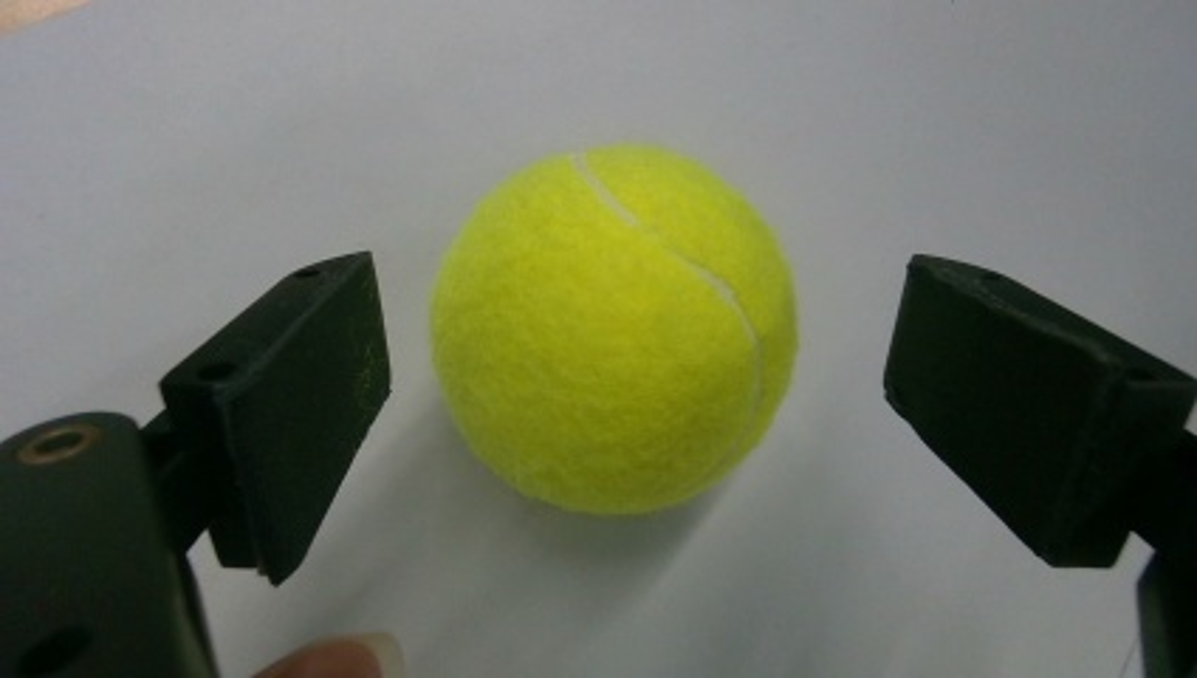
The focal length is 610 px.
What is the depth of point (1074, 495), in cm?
7.0
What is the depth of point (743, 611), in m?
0.130
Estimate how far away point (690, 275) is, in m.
0.088
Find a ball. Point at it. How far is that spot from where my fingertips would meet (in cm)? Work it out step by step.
Where the fingertips would meet: at (624, 312), depth ≈ 10.8 cm
Ball: at (614, 329), depth ≈ 8.5 cm
Ahead = object depth - fingertip depth = 8.5 - 10.8 = -2.3 cm
Right of the fingertips ≈ -0.2 cm
Down from the fingertips ≈ 0.3 cm
Total distance = sqrt(ahead^2 + right^2 + down^2) = sqrt((-2.3)^2 + (-0.2)^2 + 0.3^2) = 2.3 cm
